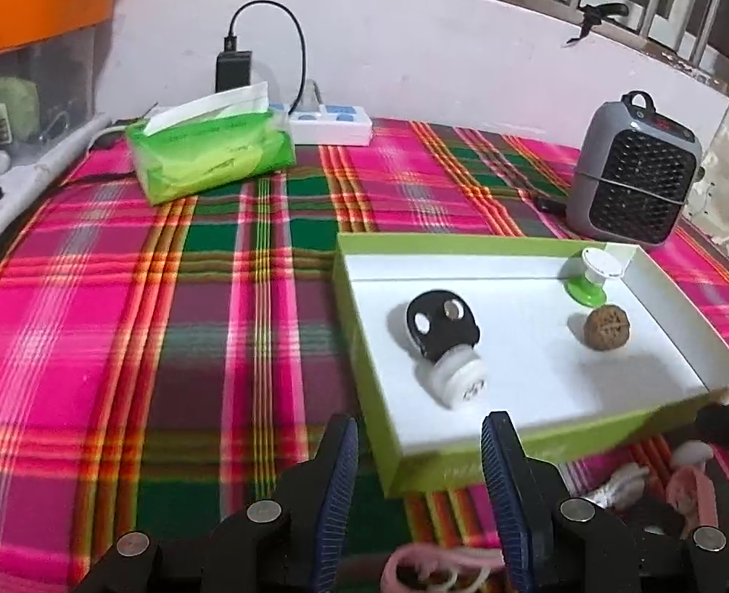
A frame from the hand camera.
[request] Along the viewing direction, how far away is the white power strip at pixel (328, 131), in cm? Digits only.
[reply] 45.0
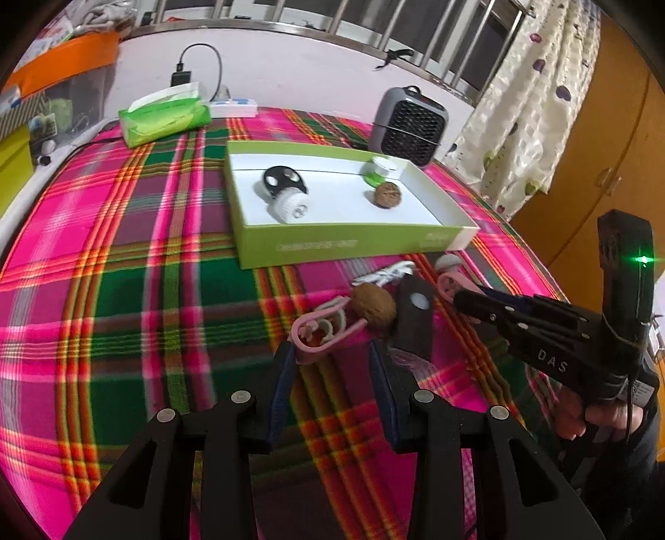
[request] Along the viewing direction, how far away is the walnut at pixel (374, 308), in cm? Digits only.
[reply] 14.2
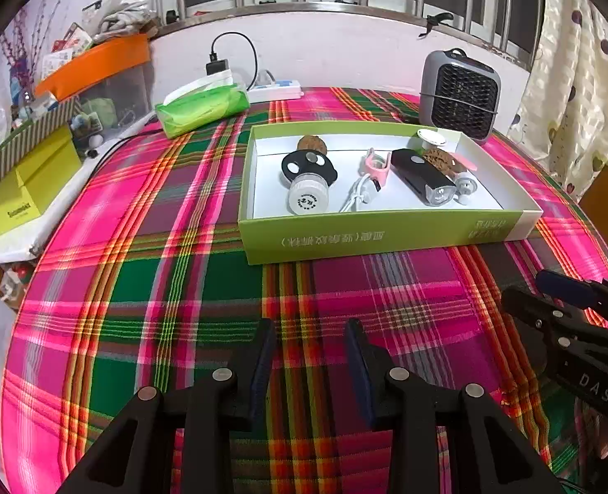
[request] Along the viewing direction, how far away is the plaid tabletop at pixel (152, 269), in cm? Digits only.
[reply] 15.4
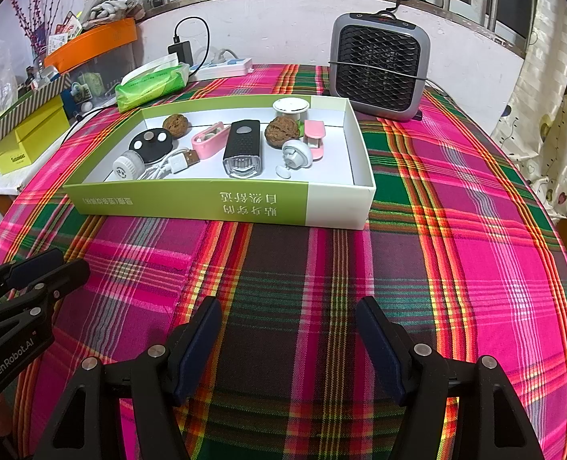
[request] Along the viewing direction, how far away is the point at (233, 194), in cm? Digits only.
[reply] 13.8
